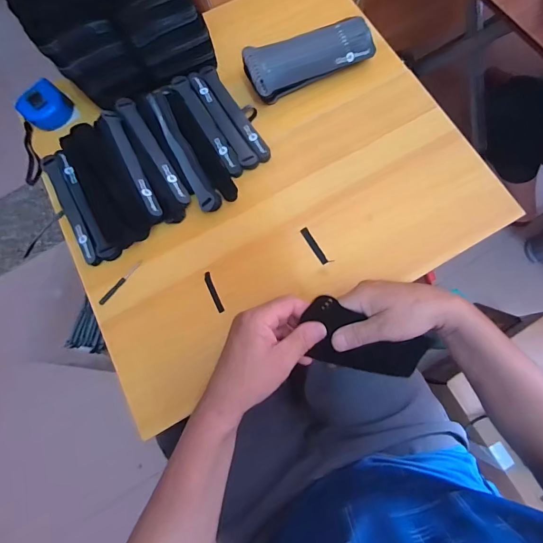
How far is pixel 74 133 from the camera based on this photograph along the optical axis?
1.772ft

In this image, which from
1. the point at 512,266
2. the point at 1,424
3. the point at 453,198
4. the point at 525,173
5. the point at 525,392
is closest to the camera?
the point at 525,392

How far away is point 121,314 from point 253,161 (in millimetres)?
283

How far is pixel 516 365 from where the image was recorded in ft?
1.116

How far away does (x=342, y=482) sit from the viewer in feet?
1.498

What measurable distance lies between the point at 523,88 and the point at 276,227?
1.962 feet

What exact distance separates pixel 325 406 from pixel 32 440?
5.560 feet

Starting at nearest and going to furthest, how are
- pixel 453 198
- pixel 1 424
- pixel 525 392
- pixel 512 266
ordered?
pixel 525 392, pixel 453 198, pixel 512 266, pixel 1 424

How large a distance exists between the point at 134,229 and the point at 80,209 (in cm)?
9.5

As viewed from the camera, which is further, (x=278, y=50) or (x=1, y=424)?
(x=1, y=424)

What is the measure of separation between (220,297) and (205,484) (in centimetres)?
23.3

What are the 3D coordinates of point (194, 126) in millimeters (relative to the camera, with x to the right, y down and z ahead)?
(-114, -221, 547)

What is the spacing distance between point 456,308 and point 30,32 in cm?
59.3

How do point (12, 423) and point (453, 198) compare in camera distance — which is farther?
point (12, 423)

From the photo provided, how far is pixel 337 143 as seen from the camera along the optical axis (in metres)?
0.549

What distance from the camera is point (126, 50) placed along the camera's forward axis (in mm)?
511

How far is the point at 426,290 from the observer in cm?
35.9

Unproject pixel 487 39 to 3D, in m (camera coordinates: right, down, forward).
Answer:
(0.470, -0.507, 0.699)

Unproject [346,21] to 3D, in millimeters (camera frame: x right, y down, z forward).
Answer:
(117, -389, 520)

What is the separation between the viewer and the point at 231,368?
1.134 feet

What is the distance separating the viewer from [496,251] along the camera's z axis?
0.968m

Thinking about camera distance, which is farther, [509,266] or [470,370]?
[509,266]

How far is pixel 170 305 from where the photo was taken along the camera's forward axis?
0.520 meters
